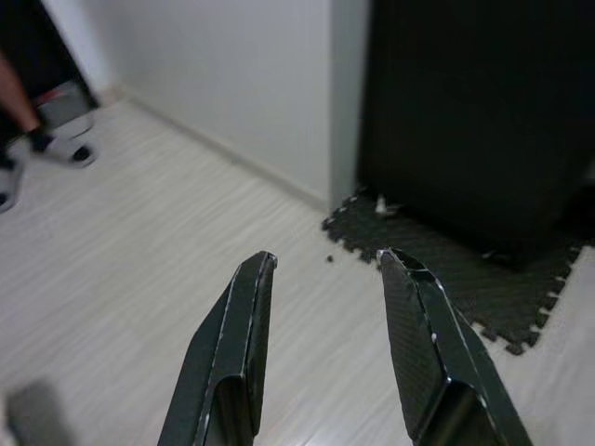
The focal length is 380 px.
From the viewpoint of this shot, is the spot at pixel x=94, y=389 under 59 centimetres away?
No
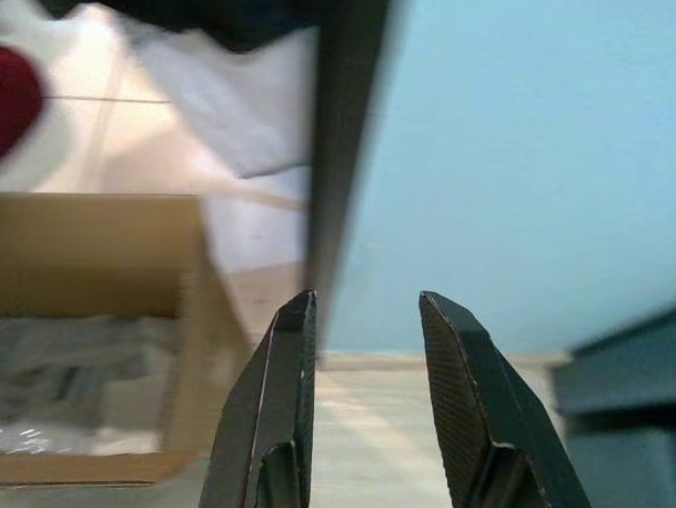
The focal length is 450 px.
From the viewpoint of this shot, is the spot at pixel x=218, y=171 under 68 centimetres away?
No
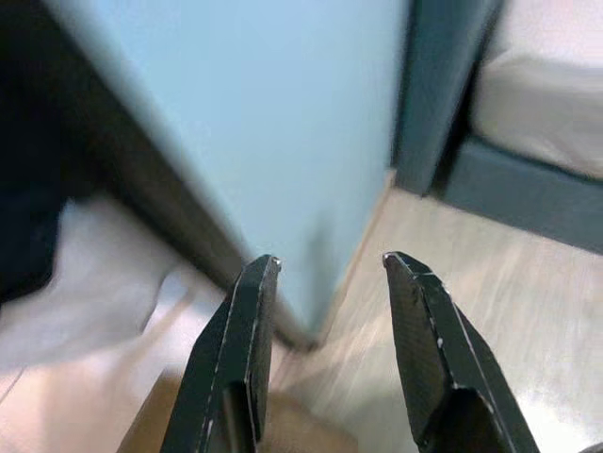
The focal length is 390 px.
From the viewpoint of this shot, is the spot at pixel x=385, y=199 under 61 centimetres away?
No
